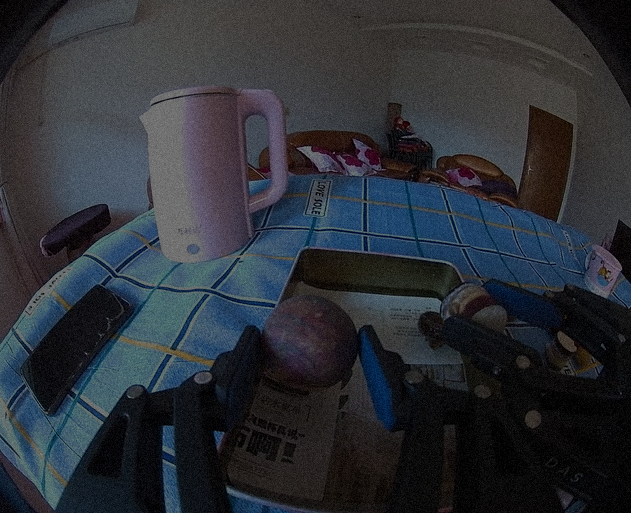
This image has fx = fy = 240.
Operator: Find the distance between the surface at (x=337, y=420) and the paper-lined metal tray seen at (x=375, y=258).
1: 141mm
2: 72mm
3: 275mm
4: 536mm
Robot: 1
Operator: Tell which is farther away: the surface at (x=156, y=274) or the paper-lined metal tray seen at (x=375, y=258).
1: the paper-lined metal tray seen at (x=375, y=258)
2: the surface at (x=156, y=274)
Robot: 2
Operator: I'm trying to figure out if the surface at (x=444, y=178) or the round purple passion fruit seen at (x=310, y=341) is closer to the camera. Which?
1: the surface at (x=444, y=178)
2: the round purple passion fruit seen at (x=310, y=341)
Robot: 2
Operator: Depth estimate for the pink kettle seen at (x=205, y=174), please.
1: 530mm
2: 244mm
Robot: 2
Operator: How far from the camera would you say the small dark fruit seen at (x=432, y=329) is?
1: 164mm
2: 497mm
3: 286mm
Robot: 1
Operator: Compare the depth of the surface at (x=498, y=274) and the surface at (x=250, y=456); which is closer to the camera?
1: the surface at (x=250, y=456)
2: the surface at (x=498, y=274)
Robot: 1
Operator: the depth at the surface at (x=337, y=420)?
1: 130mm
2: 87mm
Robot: 1
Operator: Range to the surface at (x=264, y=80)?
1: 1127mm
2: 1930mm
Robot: 2
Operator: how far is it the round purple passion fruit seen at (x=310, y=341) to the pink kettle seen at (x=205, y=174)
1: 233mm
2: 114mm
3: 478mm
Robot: 1
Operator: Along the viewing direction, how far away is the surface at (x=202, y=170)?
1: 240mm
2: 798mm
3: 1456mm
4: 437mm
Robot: 1
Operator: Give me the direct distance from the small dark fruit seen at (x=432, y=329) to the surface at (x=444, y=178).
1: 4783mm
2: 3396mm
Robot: 2
